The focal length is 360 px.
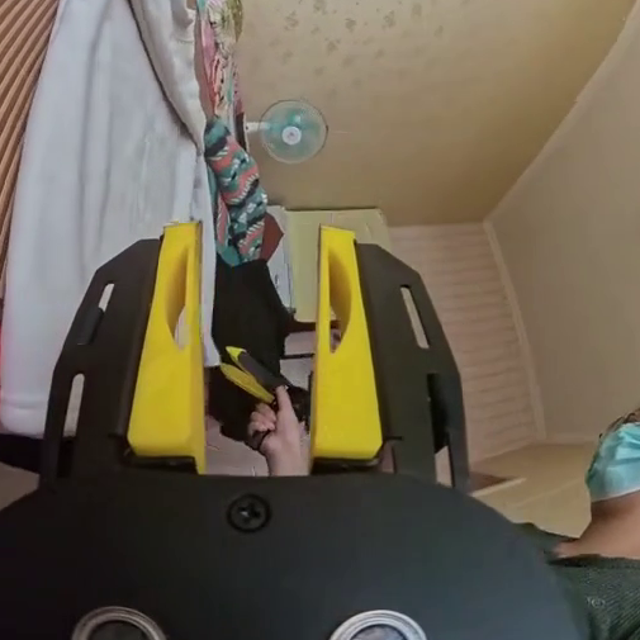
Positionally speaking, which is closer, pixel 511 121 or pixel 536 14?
pixel 536 14

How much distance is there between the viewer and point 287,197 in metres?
3.032

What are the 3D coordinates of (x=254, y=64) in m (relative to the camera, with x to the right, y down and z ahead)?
(-0.349, -1.471, 1.696)

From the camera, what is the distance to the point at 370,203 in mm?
3336

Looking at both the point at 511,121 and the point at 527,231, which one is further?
the point at 527,231

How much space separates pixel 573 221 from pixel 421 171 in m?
1.577

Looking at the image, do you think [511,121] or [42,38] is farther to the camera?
[511,121]

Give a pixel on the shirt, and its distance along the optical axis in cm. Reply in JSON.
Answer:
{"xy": [95, 147], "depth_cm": 26.3}

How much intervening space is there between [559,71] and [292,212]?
2636 millimetres

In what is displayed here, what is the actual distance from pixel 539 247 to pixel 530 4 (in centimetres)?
248.5

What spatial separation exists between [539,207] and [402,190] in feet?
5.036

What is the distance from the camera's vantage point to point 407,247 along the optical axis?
3836mm

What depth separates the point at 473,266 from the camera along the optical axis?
4006 mm

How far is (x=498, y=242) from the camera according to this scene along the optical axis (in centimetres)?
411.1

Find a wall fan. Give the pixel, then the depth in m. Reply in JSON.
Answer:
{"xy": [289, 131], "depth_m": 1.899}

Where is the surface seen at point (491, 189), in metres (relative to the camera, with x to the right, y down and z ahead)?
(1.884, -1.296, 3.484)

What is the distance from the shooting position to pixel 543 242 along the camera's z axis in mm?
3380

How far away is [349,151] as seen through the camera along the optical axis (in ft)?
8.518

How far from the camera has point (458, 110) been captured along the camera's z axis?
7.665ft
